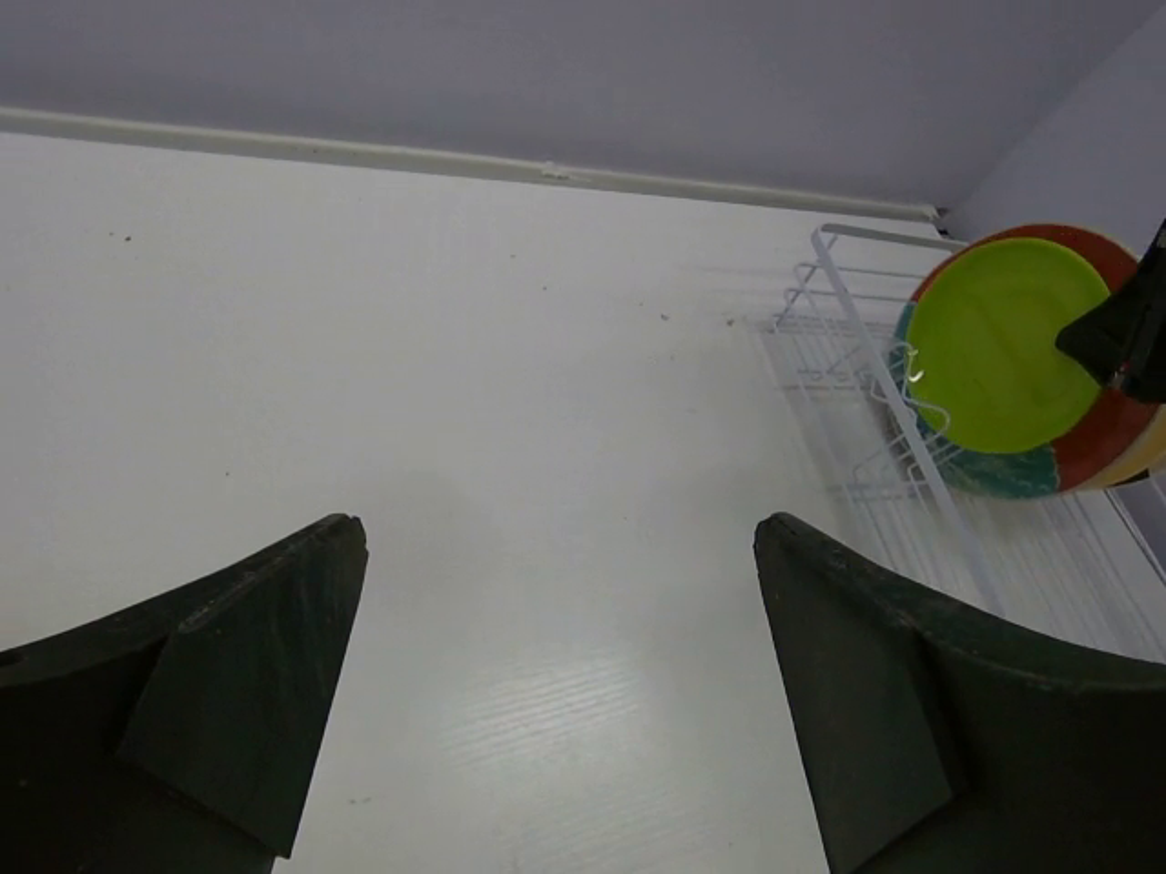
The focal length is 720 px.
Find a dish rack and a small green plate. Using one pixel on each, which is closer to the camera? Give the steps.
Dish rack: pixel (1063, 565), depth ≈ 62.8 cm
Small green plate: pixel (990, 365), depth ≈ 51.0 cm
Comparison: 51.0 < 62.8
Closer to the camera: small green plate
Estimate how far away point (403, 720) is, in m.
0.373
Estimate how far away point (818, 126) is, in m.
0.730
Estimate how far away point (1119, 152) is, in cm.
73.7
